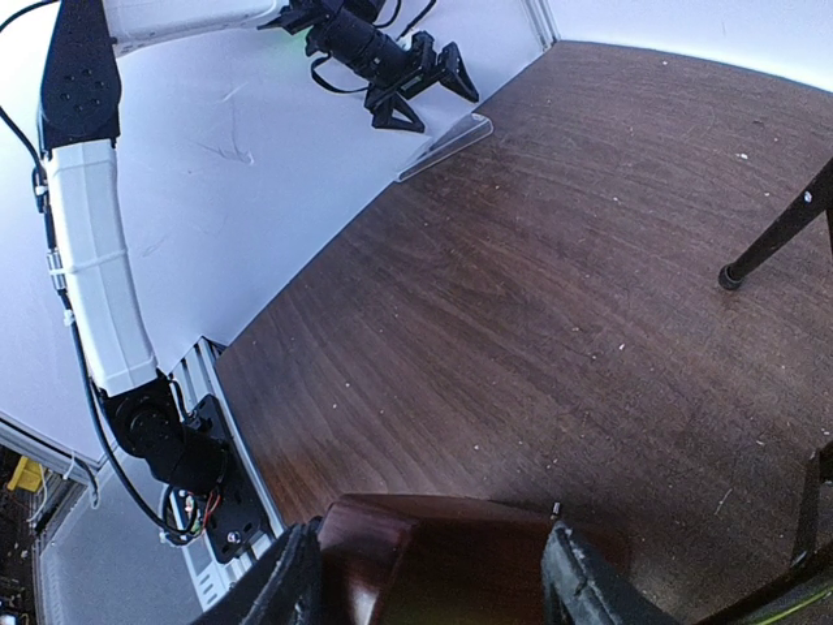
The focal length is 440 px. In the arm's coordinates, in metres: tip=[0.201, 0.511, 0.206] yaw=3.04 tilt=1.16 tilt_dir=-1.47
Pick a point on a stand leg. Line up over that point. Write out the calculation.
Stand leg: pixel (764, 248)
Where the gripper would land: (430, 546)
Offset right in the image ≈ 0.160 m
Offset up in the image ≈ 0.131 m
Image right, in the arm's axes = (cos(yaw), sin(yaw)) = (cos(3.04), sin(3.04)) = (-0.995, 0.101)
Image up, in the arm's axes = (-sin(yaw), cos(yaw)) = (-0.101, -0.995)
Move = offset right × image right + offset up × image up = 0.160 × (-0.995, 0.101) + 0.131 × (-0.101, -0.995) = (-0.172, -0.114) m
Goal = tip + move = (0.201, 0.511) + (-0.172, -0.114) = (0.029, 0.397) m
Distance to move = √((-0.172)² + (-0.114)²) = 0.206 m
Lined up before moving (within 0.02 m)? 0.206 ≥ 0.02, so no
